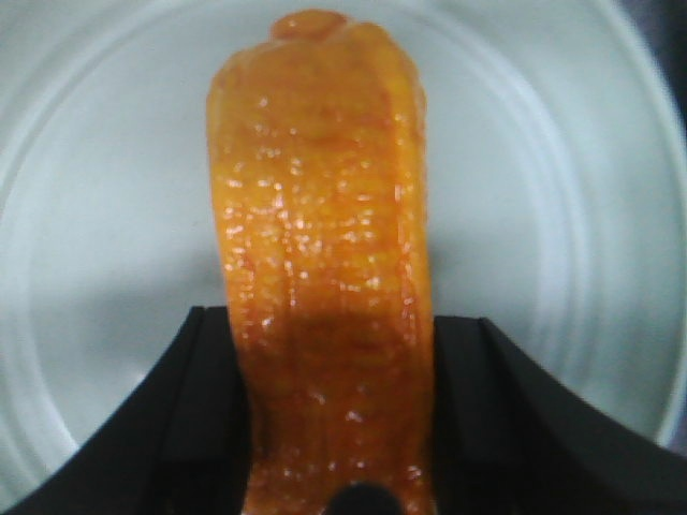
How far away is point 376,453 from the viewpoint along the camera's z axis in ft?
0.31

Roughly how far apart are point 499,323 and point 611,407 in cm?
3.7

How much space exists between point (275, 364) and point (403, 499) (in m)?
0.03

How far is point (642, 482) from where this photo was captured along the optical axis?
0.07 meters

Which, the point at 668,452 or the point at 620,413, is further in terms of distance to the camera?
the point at 620,413

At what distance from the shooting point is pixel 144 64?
140 millimetres

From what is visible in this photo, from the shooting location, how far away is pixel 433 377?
99 mm

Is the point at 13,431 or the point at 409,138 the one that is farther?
the point at 13,431

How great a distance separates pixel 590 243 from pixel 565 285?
0.045 ft

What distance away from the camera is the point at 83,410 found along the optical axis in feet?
0.47

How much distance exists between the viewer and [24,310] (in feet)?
0.46

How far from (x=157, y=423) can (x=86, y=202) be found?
0.08m

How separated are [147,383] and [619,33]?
14.0cm

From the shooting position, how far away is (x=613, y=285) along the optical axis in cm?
14.4

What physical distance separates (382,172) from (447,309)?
0.07 m

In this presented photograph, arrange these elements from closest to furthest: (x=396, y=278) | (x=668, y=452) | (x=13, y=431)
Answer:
(x=668, y=452), (x=396, y=278), (x=13, y=431)

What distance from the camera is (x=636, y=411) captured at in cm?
14.5

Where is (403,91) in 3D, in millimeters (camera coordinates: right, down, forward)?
(11, -25, 95)

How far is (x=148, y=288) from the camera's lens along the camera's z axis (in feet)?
0.47

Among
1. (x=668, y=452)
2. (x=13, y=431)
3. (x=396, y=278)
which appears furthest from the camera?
(x=13, y=431)

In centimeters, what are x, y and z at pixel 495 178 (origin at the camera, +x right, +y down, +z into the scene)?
(4.2, -1.5, 14.8)

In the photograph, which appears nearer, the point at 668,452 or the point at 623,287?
the point at 668,452

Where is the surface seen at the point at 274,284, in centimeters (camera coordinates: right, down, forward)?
(-1.2, 0.9, 9.2)
